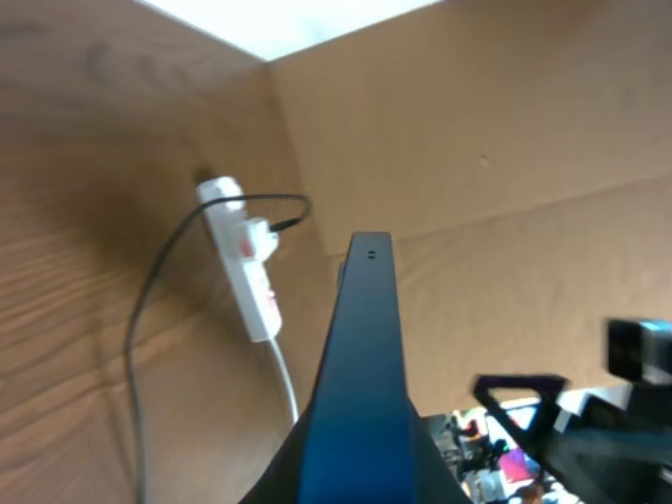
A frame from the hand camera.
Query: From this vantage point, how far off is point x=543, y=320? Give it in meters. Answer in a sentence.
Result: Point x=543, y=320 is at a depth of 0.920 m.
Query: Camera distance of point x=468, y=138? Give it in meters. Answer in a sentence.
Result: Point x=468, y=138 sits 0.873 m from the camera.
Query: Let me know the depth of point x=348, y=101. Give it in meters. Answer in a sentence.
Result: The depth of point x=348, y=101 is 0.912 m.
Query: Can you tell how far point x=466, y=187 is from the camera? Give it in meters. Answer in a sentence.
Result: Looking through the camera, point x=466, y=187 is about 0.895 m away.
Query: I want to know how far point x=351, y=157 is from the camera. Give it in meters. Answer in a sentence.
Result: In camera coordinates, point x=351, y=157 has a depth of 0.936 m.
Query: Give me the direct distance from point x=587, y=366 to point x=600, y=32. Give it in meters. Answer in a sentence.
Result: Measured in 3D, the distance from point x=587, y=366 to point x=600, y=32 is 0.633 m.
